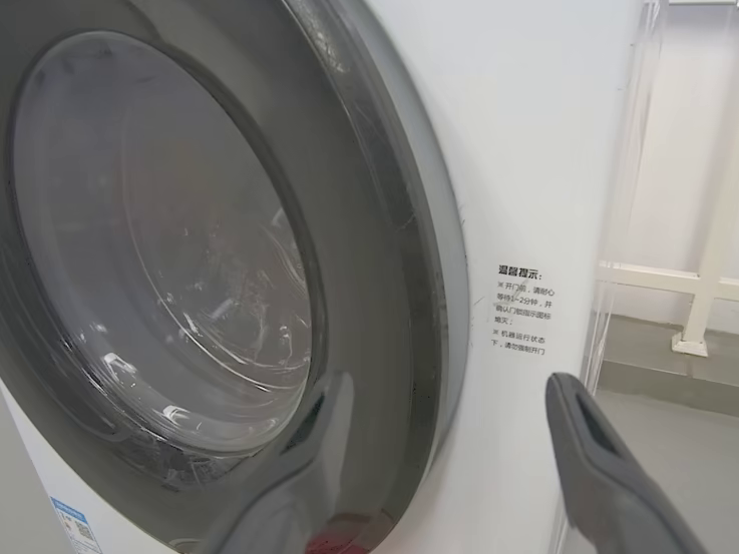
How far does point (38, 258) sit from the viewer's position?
436 millimetres

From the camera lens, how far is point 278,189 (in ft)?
0.836

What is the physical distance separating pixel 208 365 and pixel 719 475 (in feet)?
2.782

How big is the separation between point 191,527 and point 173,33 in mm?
352

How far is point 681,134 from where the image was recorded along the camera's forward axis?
36.59 inches

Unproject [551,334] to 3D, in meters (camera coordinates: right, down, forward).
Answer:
(0.091, 0.029, 0.239)

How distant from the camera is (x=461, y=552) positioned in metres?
0.316

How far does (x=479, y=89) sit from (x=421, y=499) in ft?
0.830

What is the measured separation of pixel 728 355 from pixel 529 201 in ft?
3.551

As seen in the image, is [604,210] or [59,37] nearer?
[604,210]

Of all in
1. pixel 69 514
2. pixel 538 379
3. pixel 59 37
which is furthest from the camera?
pixel 69 514

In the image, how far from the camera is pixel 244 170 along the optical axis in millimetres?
336

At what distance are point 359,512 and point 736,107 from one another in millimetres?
1015

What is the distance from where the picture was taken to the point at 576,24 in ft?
0.633

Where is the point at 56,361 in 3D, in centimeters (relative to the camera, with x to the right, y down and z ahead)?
(-26.8, 7.3, 44.7)

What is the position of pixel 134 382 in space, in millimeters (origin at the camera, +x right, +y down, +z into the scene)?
(-207, 94, 454)

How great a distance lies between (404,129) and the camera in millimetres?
211

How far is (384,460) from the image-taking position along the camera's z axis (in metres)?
0.270

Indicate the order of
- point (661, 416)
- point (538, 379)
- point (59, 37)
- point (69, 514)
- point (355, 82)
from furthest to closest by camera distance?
point (661, 416)
point (69, 514)
point (59, 37)
point (538, 379)
point (355, 82)

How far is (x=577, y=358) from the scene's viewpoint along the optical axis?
0.236 m

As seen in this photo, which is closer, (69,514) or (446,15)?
(446,15)

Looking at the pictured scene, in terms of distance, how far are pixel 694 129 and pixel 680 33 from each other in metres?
0.181
